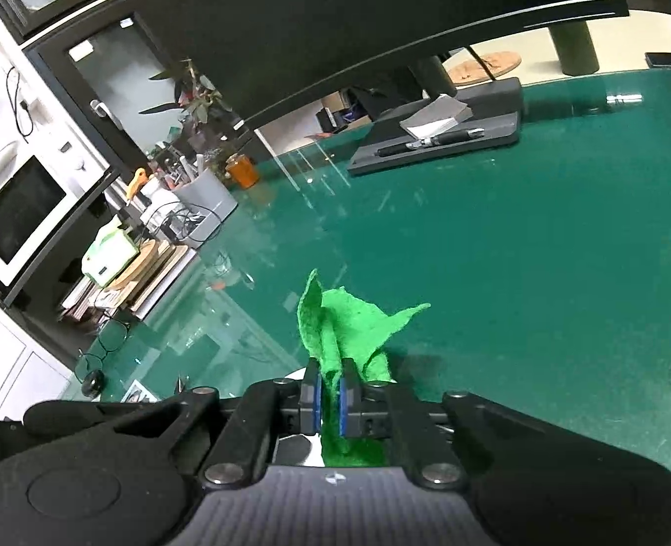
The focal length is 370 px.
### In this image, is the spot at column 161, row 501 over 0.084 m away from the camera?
No

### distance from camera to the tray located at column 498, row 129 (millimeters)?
About 345 mm

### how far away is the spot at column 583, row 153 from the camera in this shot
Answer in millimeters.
About 269 mm

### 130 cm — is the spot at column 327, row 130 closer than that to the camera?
No

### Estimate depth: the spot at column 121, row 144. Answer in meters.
About 1.07 m

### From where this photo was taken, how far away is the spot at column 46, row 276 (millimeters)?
About 856 mm

